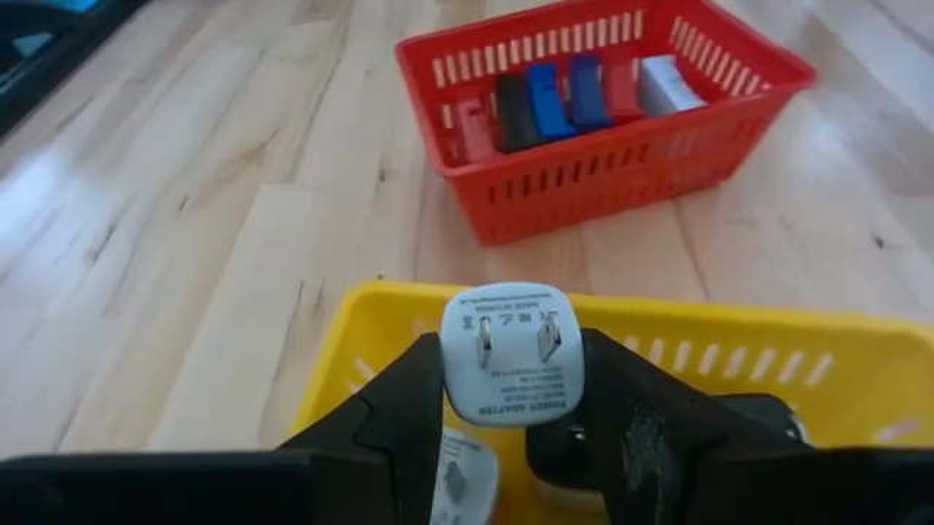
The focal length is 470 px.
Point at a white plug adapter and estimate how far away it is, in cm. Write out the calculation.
Position in the image: (511, 328)
Edge pixels: (512, 283), (512, 426)
Size in the image = 426 - 283 = 143 px
Real size ~ 3.0 cm
Distance from the camera = focal length * real size / size in the image = 470 * 3.0 / 143 = 9.9 cm
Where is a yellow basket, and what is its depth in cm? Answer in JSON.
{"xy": [844, 365], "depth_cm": 11.7}
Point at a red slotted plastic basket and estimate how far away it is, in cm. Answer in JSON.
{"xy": [562, 183], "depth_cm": 19.0}
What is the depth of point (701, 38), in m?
0.228
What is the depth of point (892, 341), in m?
0.110
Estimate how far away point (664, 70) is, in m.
0.229
